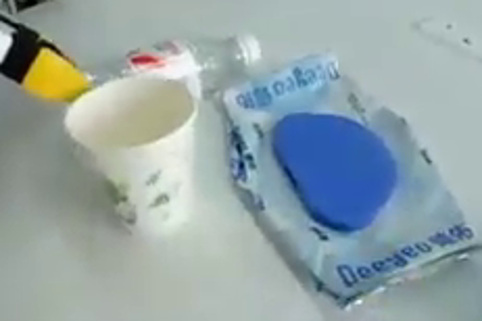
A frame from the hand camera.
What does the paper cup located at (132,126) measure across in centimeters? Approximately 5.6 centimetres
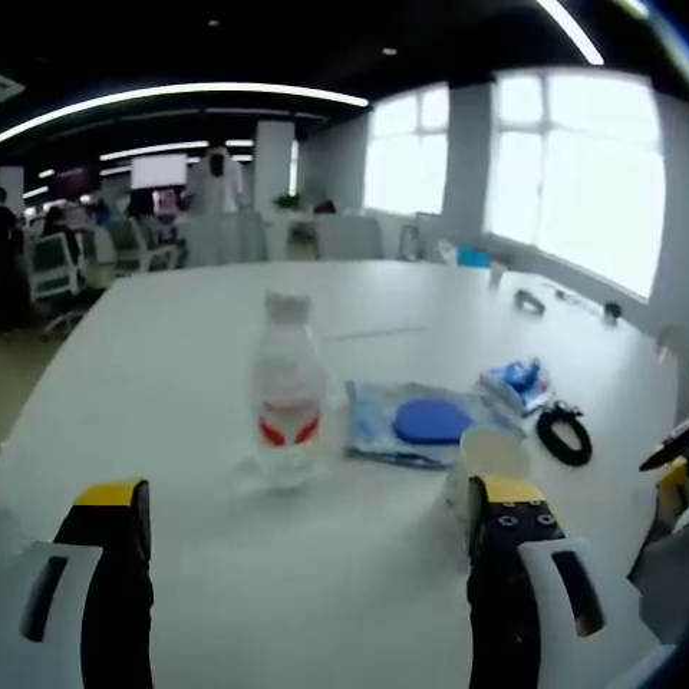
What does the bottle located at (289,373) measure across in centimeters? Approximately 4.8 centimetres
